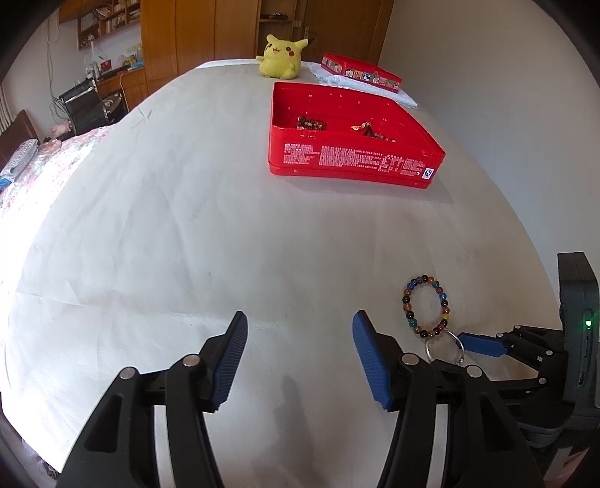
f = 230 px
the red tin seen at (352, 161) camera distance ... 27.1cm
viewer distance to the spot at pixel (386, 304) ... 20.0cm
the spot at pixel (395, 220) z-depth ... 26.3cm
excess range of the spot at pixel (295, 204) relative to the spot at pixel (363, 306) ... 5.8cm
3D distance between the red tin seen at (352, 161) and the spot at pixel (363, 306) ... 18.0cm
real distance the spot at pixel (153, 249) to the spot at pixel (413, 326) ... 26.4cm
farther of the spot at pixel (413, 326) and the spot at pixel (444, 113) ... The spot at pixel (444, 113)
